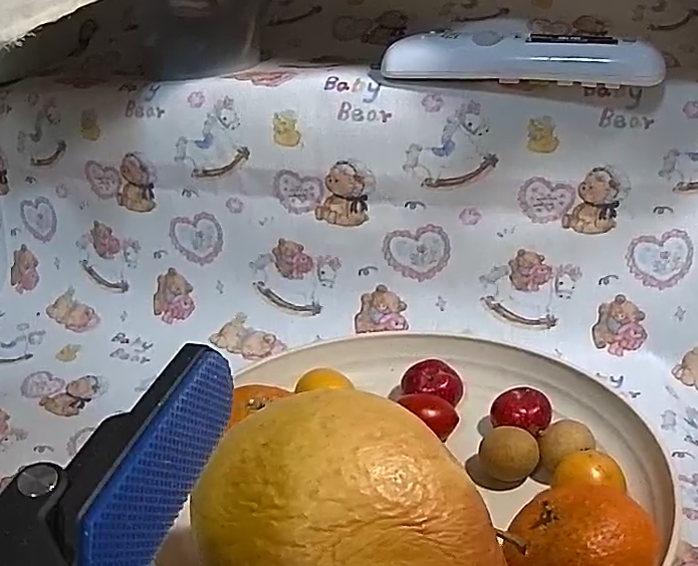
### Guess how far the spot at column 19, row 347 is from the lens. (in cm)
35.2

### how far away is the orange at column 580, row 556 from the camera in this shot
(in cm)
15.3

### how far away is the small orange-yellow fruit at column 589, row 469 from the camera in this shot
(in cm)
20.0

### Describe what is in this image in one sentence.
A plate holding a large yellow fruit and various smaller fruits sits on a pale cloth printed with teddy bears, with part of a gripper at the left and a white device behind.

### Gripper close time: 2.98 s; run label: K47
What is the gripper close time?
2.98 s

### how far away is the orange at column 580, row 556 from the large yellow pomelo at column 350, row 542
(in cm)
7.2

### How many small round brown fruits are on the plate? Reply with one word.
Two

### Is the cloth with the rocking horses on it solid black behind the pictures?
No, the cloth has a pale, whitish background.

